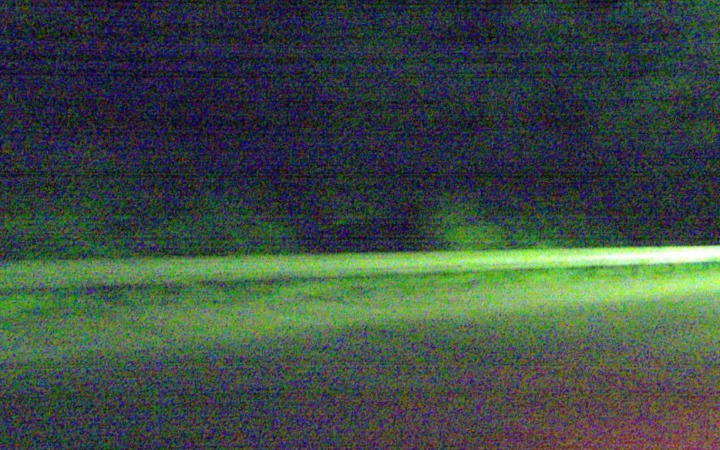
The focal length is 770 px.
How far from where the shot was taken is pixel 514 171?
2266cm

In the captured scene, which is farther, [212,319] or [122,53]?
[122,53]

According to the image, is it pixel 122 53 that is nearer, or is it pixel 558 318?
pixel 558 318

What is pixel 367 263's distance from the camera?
51.7 feet

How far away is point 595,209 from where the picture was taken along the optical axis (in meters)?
24.2

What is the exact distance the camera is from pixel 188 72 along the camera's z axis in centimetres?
2046

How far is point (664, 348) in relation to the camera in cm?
882

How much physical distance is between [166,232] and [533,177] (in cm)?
1437

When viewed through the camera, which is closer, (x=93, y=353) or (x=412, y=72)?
(x=93, y=353)

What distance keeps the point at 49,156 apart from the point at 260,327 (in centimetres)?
573

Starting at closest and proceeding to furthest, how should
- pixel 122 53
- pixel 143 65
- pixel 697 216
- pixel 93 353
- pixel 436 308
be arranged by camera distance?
pixel 93 353 → pixel 436 308 → pixel 122 53 → pixel 143 65 → pixel 697 216

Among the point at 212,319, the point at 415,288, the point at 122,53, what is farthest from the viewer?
the point at 122,53

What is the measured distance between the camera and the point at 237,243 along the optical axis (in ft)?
55.0

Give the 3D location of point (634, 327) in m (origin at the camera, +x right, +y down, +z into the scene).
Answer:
(3.85, 1.38, 10.59)

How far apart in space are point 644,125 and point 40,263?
19578 millimetres

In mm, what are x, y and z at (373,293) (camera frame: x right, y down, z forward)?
(272, 1286, 15079)

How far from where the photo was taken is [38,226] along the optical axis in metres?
13.3

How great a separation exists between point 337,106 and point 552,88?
11.1 meters

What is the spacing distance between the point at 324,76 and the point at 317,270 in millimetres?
8766

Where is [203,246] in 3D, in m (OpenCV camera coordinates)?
(-3.25, 0.44, 15.98)

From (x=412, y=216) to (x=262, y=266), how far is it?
652cm

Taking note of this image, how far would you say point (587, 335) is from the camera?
9.75m

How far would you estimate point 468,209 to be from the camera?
20689 millimetres
